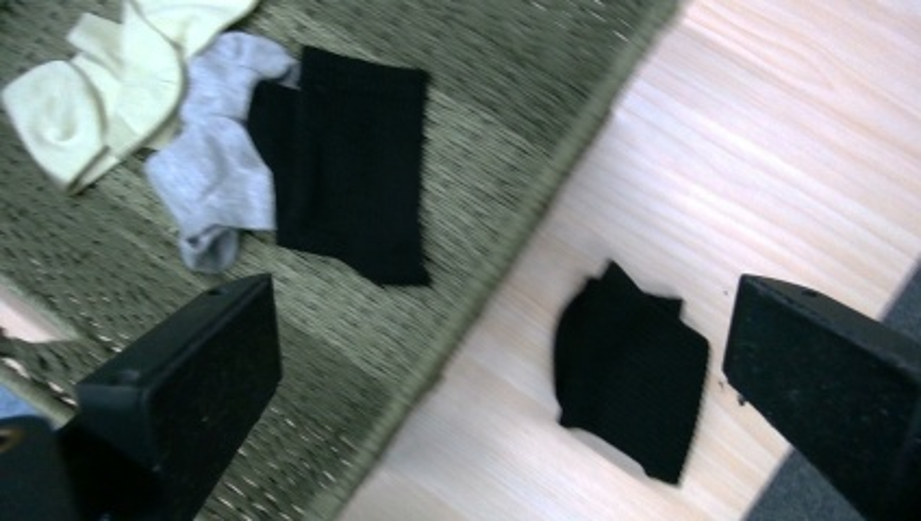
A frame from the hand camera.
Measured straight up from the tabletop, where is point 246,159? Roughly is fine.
Relative to the tabletop, the height of point 246,159 is 2 centimeters.

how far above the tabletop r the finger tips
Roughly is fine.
The tool tip's height over the tabletop is 16 centimeters.

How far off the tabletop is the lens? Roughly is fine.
The lens's height over the tabletop is 28 centimeters.

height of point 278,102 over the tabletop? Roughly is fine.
Relative to the tabletop, the height of point 278,102 is 5 centimeters.

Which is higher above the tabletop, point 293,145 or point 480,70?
The one that's higher is point 293,145.

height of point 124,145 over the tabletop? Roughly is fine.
Point 124,145 is 2 centimeters above the tabletop.

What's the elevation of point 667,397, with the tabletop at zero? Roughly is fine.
Relative to the tabletop, the height of point 667,397 is 2 centimeters.

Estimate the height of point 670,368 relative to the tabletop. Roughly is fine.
Point 670,368 is 2 centimeters above the tabletop.

